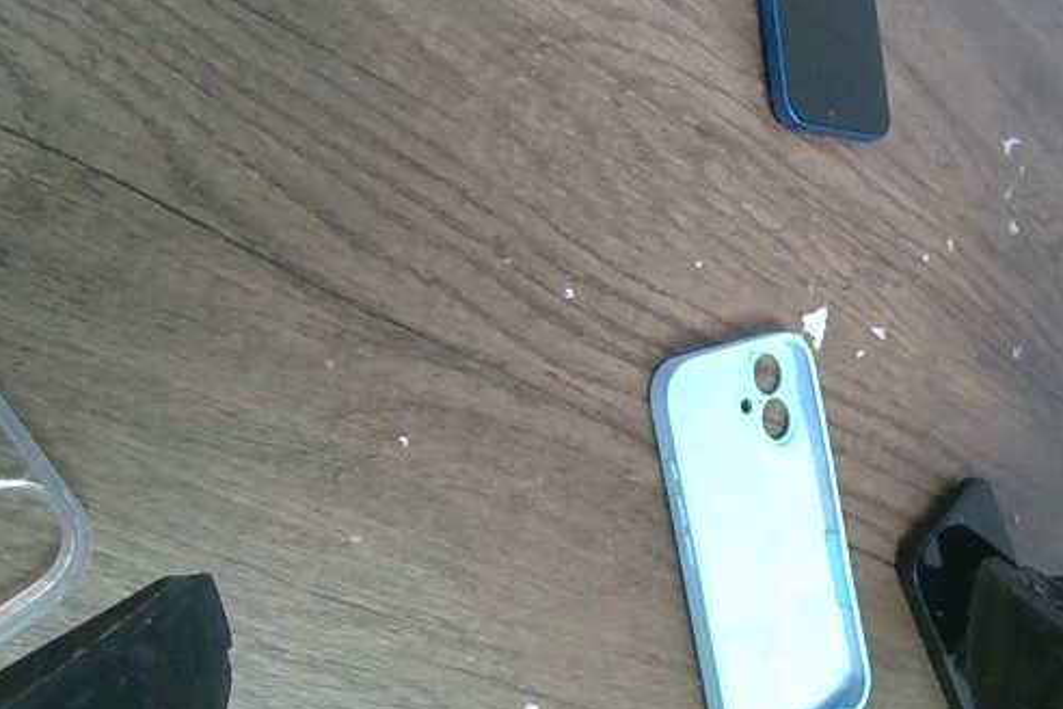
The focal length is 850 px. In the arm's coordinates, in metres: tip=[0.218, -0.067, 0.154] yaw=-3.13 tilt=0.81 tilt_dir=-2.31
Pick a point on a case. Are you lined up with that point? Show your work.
Case: at (768, 576)
Going straight down, the gripper lands at: (263, 510)
Gap right in the picture ~ 0.183 m
Gap up in the picture ~ -0.037 m
Picture right, in the arm's axes = (cos(yaw), sin(yaw)) = (cos(-3.13), sin(-3.13)) = (-1.000, -0.012)
Picture up, in the arm's axes = (-sin(yaw), cos(yaw)) = (0.012, -1.000)
Move = gap right * picture right + gap up * picture up = 0.183 * (-1.000, -0.012) + (-0.037) * (0.012, -1.000) = (-0.183, 0.035) m
Target = tip + move = (0.218, -0.067) + (-0.183, 0.035) = (0.035, -0.032) m
Distance to move = sqrt((-0.183)**2 + 0.035**2) = 0.186 m
Lined up (within 0.02 m)? 0.186 >= 0.02, so no
